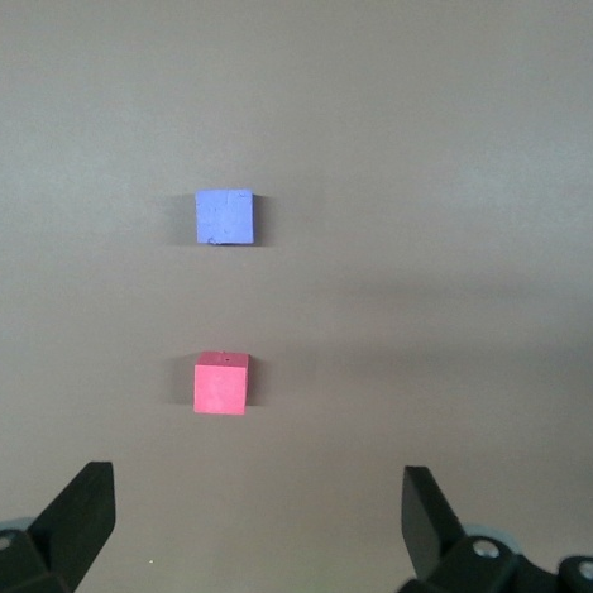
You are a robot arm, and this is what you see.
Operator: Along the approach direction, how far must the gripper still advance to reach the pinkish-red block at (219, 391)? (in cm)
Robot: 40.6 centimeters
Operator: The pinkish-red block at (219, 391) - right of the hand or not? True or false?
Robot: false
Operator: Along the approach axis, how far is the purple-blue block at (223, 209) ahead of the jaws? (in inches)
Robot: 15.3 inches
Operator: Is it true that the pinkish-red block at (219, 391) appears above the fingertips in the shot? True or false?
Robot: true
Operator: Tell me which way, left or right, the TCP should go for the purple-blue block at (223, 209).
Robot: left
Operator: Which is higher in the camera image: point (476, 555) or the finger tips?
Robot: the finger tips
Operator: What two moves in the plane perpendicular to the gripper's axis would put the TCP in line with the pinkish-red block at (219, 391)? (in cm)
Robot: left 7.3 centimeters, down 7.0 centimeters
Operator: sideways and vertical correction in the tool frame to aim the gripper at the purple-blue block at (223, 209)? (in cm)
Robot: left 6.4 centimeters, up 13.8 centimeters
